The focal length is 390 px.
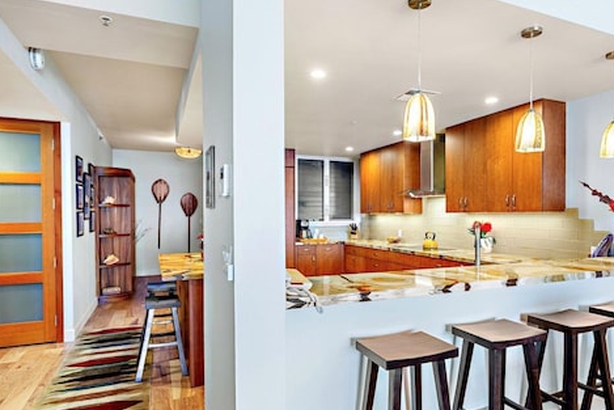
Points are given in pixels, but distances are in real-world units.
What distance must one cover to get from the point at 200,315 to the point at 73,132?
2.51 metres

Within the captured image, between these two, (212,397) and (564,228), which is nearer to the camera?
(212,397)

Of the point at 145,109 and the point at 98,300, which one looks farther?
the point at 98,300

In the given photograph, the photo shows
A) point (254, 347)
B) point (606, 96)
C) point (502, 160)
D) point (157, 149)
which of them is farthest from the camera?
point (157, 149)

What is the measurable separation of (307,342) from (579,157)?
2.90 meters

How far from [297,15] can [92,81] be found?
274cm

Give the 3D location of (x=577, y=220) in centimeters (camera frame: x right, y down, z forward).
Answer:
(235, 14, 318)

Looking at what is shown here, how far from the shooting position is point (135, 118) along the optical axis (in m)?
5.27

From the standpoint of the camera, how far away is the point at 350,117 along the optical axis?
13.5 ft

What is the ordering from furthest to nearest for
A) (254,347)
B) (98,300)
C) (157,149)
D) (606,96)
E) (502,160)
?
1. (157,149)
2. (98,300)
3. (502,160)
4. (606,96)
5. (254,347)

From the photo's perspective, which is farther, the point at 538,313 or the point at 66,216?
the point at 66,216

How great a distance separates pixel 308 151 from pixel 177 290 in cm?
313

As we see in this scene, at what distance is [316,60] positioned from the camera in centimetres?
263

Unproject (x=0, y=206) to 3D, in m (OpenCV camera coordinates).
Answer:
(-2.86, 0.03, 4.07)

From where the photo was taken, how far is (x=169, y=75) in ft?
12.0

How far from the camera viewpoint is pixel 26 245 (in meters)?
4.13

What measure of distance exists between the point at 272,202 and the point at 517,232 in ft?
11.0

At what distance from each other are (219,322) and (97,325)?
12.2 feet

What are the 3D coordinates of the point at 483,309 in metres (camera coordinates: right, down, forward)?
(0.99, 0.59, 2.08)

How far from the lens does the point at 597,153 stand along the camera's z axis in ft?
9.91

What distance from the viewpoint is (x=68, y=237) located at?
13.8 feet

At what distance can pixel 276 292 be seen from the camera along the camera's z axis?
139 centimetres

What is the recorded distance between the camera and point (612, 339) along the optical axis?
2.47 metres
